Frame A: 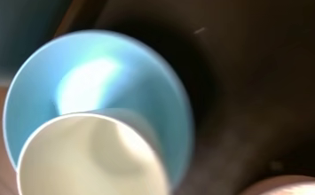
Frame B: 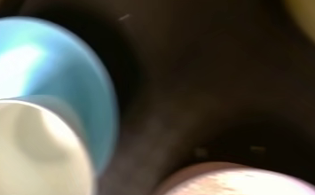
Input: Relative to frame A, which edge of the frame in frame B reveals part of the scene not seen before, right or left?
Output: Right.
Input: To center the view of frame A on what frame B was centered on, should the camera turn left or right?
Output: Right.
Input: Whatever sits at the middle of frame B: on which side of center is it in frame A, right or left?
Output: Right.
